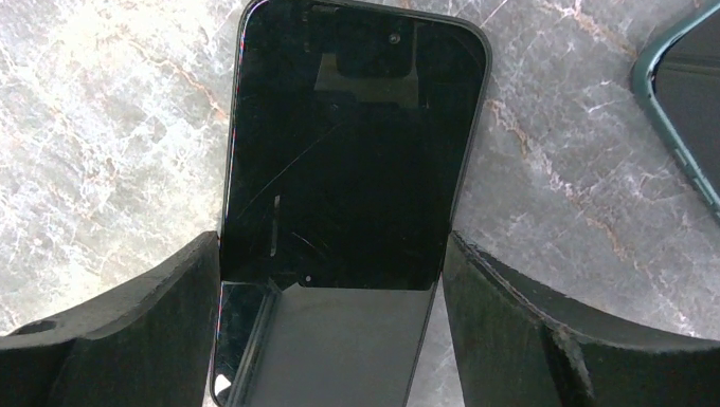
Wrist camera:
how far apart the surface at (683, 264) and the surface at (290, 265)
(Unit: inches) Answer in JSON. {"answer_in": 5.2}
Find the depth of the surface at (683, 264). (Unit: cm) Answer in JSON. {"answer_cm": 15.8}
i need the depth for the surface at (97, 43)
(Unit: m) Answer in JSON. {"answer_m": 0.134}
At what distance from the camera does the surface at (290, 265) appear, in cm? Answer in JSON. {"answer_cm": 14.7}
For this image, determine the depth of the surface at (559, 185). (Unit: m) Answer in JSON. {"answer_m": 0.149}
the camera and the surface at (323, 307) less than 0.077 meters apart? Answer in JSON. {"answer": false}
